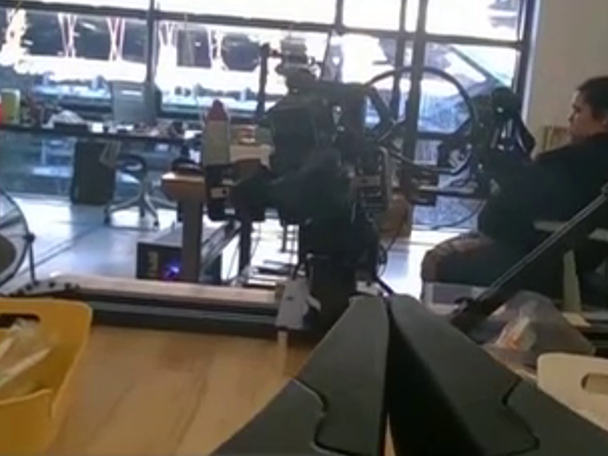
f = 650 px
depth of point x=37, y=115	162 inches
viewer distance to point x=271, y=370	27 inches
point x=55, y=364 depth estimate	23 inches
